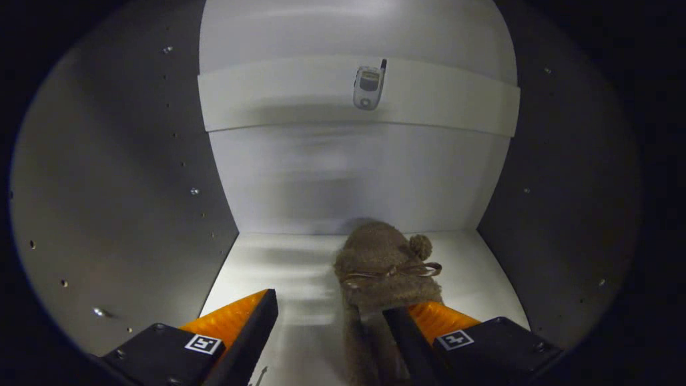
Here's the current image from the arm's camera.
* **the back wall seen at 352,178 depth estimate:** 23.2 centimeters.
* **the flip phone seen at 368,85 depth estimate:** 17.7 centimeters.
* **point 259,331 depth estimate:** 9.1 centimeters.
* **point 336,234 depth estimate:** 27.7 centimeters.
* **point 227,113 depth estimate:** 18.5 centimeters.
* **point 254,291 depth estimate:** 18.8 centimeters.
